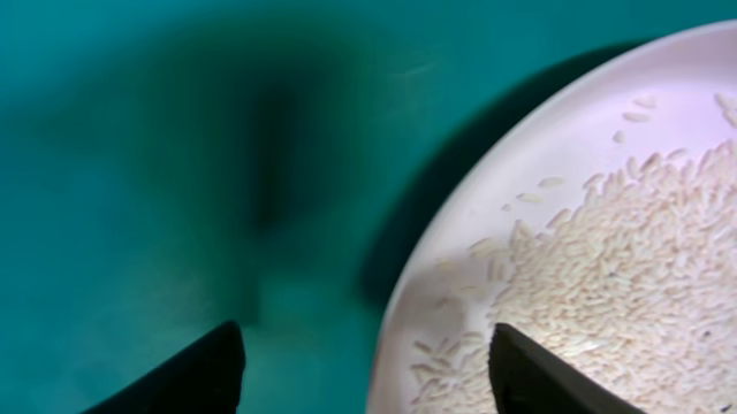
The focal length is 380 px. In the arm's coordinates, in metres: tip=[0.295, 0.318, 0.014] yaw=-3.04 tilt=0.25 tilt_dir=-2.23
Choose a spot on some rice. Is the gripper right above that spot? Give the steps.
Rice: at (617, 293)
Where the gripper would land: (354, 307)
Error right in the picture ≈ 0.076 m
Error up in the picture ≈ 0.005 m
Picture right, in the arm's axes = (cos(yaw), sin(yaw)) = (cos(-3.04), sin(-3.04)) = (-0.995, -0.101)
Picture up, in the arm's axes = (-sin(yaw), cos(yaw)) = (0.101, -0.995)
Move = error right × picture right + error up × picture up = 0.076 × (-0.995, -0.101) + 0.005 × (0.101, -0.995) = (-0.075, -0.013) m
Target = tip + move = (0.295, 0.318) + (-0.075, -0.013) = (0.220, 0.305) m
Length of the move = √((-0.075)² + (-0.013)²) = 0.076 m
Lined up (within 0.02 m)? 0.076 ≥ 0.02, so no
